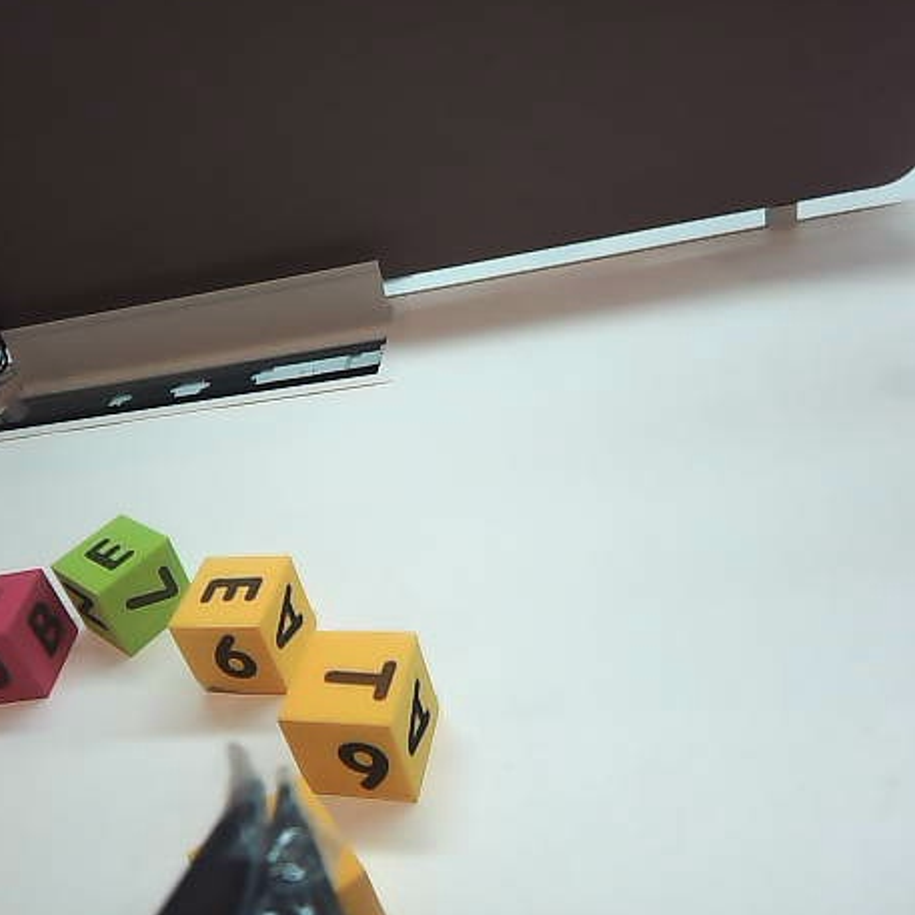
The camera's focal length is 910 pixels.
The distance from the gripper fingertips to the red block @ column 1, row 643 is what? 429 millimeters, roughly.
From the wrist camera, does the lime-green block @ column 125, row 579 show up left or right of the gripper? Left, no doubt.
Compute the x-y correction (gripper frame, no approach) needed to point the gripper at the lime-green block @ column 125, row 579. It's 122 millimeters to the left and 239 millimeters down.
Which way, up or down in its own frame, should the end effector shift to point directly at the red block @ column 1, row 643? In gripper coordinates, pointing straight at the red block @ column 1, row 643 requires the gripper to move down.
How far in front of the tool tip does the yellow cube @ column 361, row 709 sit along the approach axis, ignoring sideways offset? 200 millimeters from the fingertips.
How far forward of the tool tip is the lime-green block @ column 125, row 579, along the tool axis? The lime-green block @ column 125, row 579 is 324 millimeters ahead.
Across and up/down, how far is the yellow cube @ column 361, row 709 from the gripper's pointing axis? The sideways and vertical offset from the gripper's axis to the yellow cube @ column 361, row 709 is 9 millimeters to the right and 202 millimeters down.
